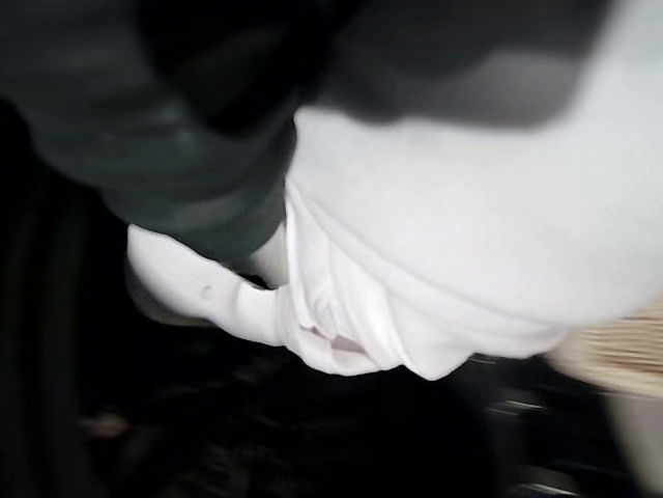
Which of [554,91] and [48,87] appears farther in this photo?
[554,91]

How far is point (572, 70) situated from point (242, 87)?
7.9cm

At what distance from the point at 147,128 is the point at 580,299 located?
0.330ft

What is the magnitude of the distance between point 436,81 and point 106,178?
0.258ft

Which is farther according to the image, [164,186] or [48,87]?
[164,186]

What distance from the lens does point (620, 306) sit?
0.07 m

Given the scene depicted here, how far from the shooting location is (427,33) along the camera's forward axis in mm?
66

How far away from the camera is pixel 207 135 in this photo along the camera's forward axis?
67mm

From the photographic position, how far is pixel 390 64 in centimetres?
7.1

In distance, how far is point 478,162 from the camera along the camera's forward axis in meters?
0.07

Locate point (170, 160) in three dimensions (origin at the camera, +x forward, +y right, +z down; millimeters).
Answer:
(72, -32, -23)

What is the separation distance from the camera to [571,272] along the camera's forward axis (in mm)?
74

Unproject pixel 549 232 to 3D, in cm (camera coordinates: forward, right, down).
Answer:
(7.2, 5.1, -0.7)

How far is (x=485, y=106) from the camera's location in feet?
0.26

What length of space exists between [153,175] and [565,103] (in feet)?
0.34

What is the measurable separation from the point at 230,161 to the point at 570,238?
0.252ft

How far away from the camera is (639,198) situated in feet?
0.25

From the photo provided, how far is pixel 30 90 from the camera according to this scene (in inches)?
2.28

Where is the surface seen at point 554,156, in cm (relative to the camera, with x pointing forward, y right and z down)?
(7.7, 5.6, -2.5)
